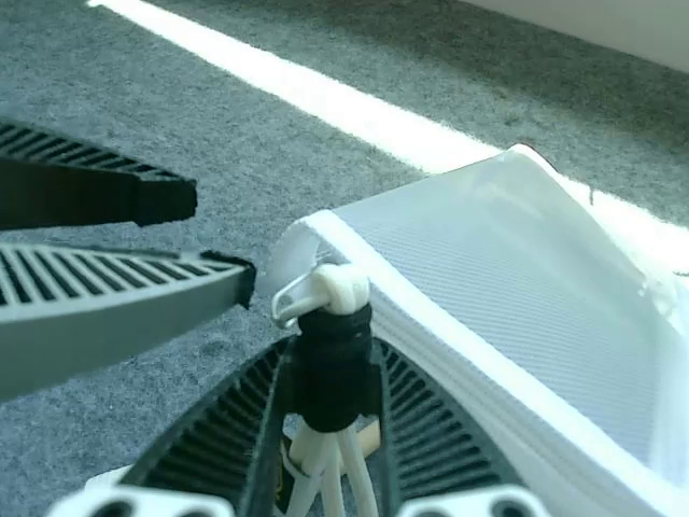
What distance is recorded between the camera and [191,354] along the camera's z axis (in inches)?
9.82

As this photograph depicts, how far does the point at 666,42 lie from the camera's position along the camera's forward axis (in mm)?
394

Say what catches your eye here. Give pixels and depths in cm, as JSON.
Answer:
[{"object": "white bead", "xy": [340, 288], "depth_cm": 11.0}]

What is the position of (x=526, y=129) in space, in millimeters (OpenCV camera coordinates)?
(125, -96, 360)

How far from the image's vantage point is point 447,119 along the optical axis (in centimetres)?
36.7

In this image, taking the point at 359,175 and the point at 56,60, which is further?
the point at 56,60

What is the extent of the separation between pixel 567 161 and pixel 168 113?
0.963 feet

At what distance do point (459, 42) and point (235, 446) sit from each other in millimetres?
425

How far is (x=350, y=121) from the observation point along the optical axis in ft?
1.197

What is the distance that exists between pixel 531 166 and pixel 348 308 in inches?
10.36

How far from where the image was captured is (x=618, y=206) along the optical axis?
1.034 ft

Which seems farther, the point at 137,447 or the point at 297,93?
the point at 297,93

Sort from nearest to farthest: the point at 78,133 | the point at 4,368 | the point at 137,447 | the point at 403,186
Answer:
the point at 4,368 → the point at 137,447 → the point at 403,186 → the point at 78,133

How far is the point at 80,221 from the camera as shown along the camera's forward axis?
0.406ft

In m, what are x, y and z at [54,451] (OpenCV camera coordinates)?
(-0.138, 0.088, 0.221)

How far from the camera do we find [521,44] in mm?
428

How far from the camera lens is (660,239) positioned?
11.76 inches

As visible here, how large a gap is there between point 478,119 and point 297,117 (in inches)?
5.38
